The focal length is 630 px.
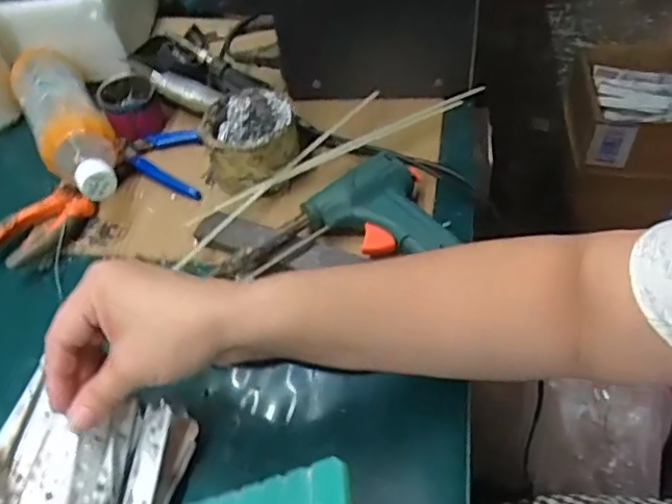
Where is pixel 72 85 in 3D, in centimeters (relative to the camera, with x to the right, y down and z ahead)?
(-24.6, -15.5, 59.7)

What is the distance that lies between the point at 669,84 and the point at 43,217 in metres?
1.199

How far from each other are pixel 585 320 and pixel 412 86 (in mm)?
330

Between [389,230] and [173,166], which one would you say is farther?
[173,166]

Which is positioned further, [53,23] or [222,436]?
[53,23]

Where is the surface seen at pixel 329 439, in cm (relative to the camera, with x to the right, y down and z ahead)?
(-0.4, 12.9, 43.3)

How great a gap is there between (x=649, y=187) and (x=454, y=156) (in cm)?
77.3

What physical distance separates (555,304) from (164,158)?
40.0 centimetres

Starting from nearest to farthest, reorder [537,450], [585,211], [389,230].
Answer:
1. [389,230]
2. [537,450]
3. [585,211]

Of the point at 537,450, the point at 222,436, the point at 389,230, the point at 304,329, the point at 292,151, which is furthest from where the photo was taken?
the point at 537,450

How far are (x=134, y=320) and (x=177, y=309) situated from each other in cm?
2.4

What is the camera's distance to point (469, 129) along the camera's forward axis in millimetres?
631

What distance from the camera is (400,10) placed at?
1.790ft

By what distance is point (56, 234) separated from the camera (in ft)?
1.798

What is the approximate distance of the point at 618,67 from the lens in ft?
4.051

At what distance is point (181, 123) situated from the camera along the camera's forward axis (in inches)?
25.43

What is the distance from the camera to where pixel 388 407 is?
1.402 ft

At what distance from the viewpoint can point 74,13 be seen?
2.050 ft

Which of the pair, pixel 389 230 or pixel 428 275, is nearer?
pixel 428 275

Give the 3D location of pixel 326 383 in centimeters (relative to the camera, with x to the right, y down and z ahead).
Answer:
(-0.7, 9.2, 44.4)

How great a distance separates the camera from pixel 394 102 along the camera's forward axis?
62.9 centimetres

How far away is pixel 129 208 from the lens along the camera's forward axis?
57.6cm

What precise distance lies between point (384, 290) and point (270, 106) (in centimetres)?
27.9
